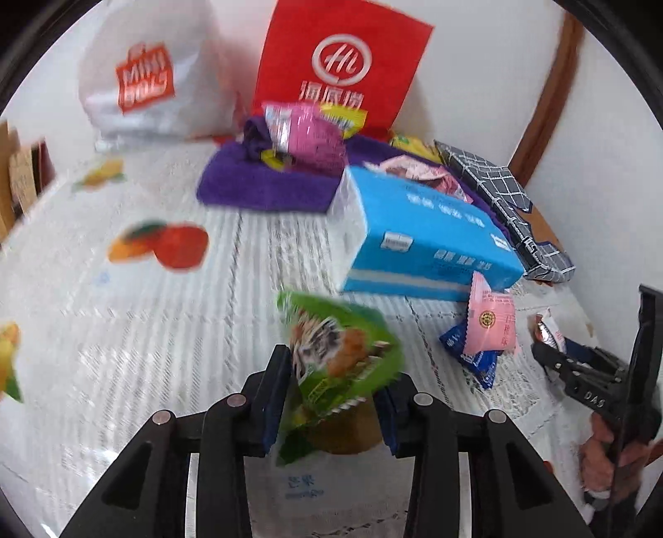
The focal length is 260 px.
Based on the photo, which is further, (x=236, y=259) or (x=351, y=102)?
(x=351, y=102)

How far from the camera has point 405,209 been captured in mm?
153

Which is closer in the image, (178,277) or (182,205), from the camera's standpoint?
(178,277)

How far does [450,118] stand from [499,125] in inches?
6.75

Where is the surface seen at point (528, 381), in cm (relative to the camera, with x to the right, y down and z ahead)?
(17.4, 8.1, 15.8)

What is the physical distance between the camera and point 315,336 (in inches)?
3.62

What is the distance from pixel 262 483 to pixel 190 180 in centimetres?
26.3

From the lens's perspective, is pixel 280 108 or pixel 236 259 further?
pixel 280 108

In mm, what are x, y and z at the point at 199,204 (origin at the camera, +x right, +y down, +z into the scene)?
(-112, -73, 196)

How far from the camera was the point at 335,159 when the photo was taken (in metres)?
0.219

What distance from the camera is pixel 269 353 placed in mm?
130

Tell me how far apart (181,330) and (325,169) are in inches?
7.40

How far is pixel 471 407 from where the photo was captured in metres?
0.133

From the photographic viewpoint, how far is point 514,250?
0.988 ft

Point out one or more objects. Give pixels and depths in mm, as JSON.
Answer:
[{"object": "green snack packet", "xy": [340, 356], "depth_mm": 80}]

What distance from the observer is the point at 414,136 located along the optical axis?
433mm

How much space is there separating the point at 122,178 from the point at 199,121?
144mm

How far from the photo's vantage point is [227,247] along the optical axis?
172mm
